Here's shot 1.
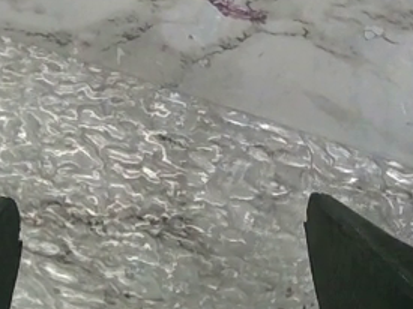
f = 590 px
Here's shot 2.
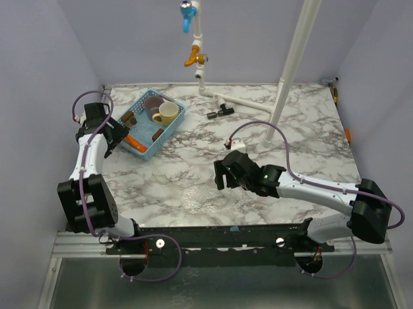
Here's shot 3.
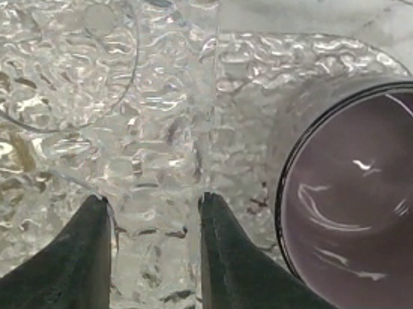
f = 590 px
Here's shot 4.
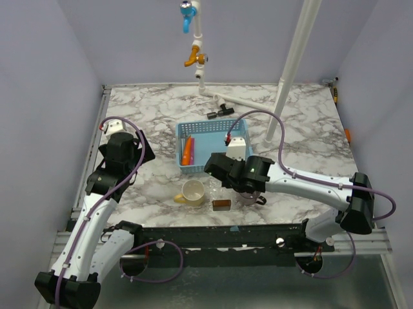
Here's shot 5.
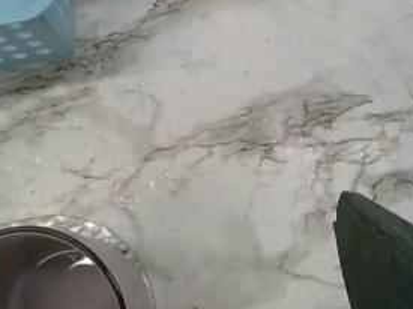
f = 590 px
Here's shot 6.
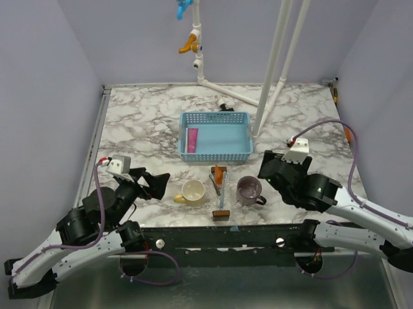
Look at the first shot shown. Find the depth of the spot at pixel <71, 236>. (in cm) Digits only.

26.0

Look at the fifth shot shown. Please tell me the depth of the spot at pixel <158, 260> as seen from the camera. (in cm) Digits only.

33.8

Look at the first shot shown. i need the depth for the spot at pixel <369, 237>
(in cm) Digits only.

11.1

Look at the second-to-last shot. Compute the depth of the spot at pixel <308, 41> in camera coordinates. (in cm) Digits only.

35.5

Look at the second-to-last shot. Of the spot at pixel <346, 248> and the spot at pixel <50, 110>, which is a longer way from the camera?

spot at pixel <50, 110>

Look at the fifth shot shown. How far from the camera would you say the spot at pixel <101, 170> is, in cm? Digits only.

34.9

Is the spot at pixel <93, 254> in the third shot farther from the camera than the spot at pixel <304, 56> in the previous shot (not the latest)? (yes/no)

No

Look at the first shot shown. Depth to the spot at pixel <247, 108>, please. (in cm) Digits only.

24.1

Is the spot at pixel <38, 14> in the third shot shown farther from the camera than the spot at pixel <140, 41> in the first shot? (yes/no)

No

